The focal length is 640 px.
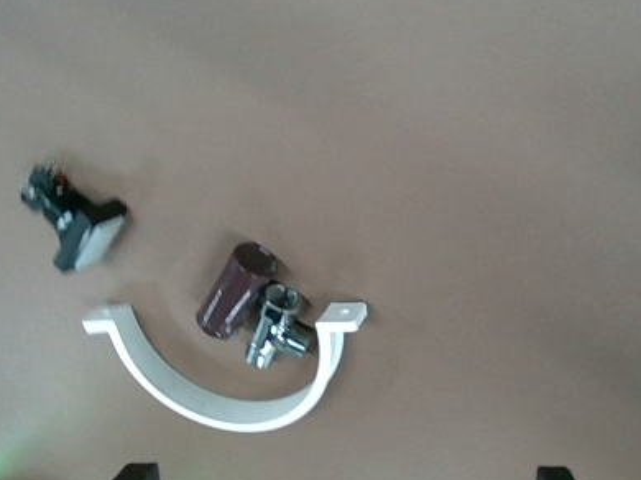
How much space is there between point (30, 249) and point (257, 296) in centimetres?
17.8

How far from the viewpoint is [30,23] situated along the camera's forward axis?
15.37 inches

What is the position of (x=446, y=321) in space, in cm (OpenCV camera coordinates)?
(7.8, 5.0, 38.6)

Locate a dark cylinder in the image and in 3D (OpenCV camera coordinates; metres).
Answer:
(230,288), at (-0.054, 0.030, 0.396)

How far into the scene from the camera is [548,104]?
1.033 ft

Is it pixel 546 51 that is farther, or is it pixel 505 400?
pixel 505 400

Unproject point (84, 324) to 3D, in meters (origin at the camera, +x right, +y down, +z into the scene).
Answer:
(-0.159, 0.058, 0.450)

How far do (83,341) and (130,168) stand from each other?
0.508 feet

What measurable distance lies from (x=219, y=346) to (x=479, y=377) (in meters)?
0.180

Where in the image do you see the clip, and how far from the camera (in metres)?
[211, 398], 0.468 metres

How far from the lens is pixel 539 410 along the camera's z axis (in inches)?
15.44

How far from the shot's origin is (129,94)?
0.389 meters

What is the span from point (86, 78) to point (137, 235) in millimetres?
102

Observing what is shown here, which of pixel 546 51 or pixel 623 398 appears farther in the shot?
pixel 623 398

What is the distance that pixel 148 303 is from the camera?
455mm

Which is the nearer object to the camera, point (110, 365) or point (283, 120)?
point (283, 120)

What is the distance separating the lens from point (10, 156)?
43.7cm

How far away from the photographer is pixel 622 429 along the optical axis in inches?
14.95

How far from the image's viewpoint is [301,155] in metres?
0.371
